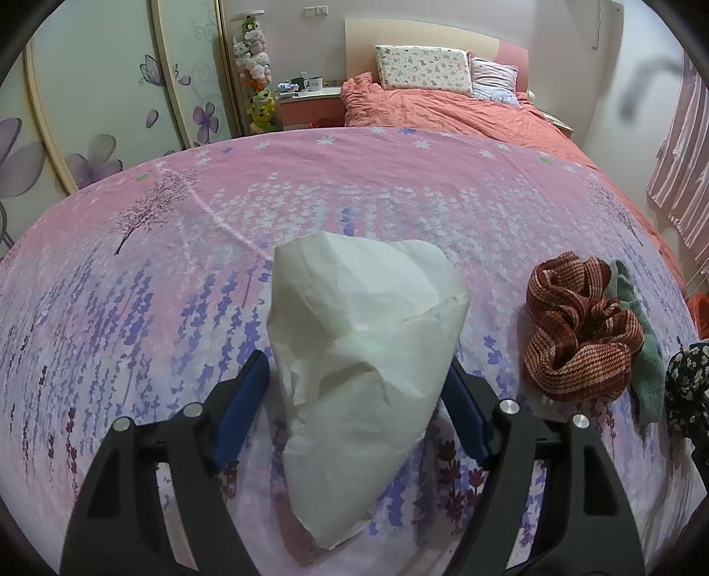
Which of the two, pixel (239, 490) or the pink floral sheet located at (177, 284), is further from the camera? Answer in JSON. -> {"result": "pink floral sheet located at (177, 284)"}
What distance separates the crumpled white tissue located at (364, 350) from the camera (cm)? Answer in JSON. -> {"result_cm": 7.7}
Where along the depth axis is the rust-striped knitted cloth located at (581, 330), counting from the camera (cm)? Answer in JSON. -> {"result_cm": 9.7}
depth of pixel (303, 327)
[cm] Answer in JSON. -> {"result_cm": 9.1}
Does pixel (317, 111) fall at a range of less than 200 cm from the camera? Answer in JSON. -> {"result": true}
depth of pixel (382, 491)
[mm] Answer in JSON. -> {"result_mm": 70}
